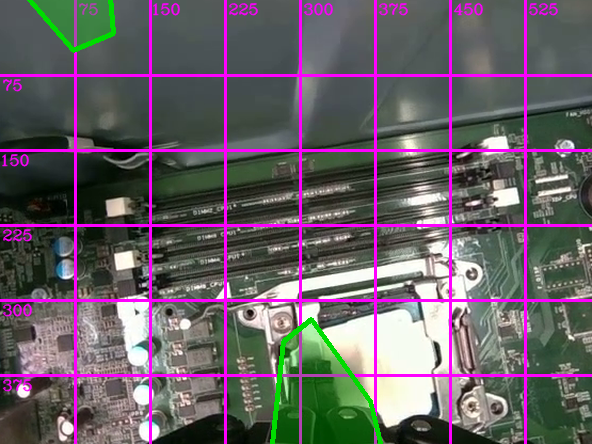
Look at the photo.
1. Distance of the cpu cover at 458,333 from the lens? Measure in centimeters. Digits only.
17.2
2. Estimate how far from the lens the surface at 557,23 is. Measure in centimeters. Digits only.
10.0
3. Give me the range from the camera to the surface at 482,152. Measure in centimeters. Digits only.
16.8
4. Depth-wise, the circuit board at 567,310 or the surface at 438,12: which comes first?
surface at 438,12
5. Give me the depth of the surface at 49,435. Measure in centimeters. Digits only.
16.5
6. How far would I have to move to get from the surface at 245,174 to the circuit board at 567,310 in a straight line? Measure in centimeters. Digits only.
14.9
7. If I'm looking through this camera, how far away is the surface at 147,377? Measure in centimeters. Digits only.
16.7
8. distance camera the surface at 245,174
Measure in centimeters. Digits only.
17.6
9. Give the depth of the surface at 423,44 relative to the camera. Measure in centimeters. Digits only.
10.0
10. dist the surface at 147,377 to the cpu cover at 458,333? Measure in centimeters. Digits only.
12.6
